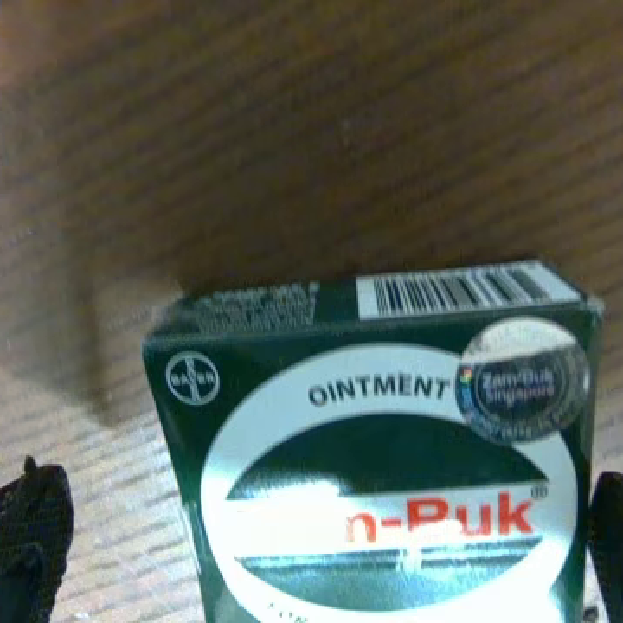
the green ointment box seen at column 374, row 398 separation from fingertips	1.2 inches
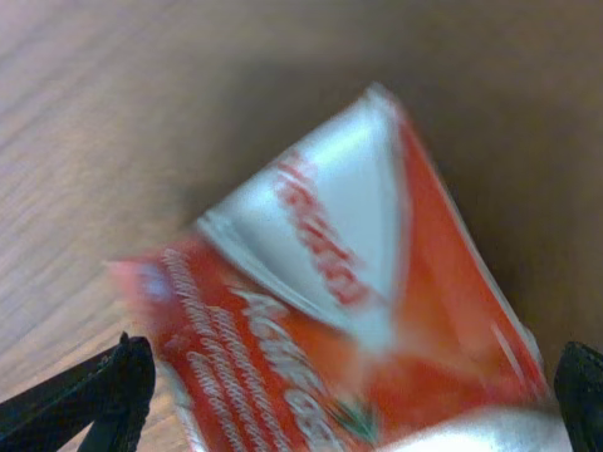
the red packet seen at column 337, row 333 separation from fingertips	0.6 inches
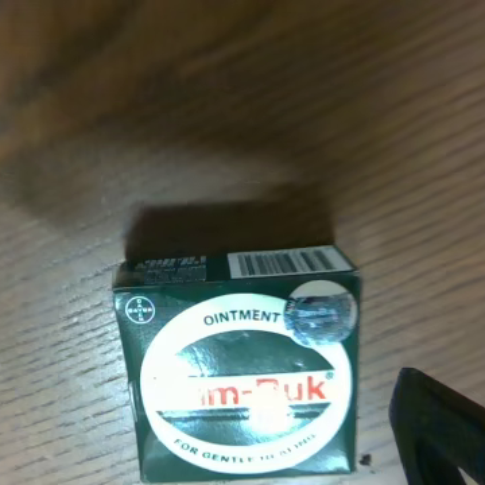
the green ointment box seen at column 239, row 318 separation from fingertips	1.0 inches
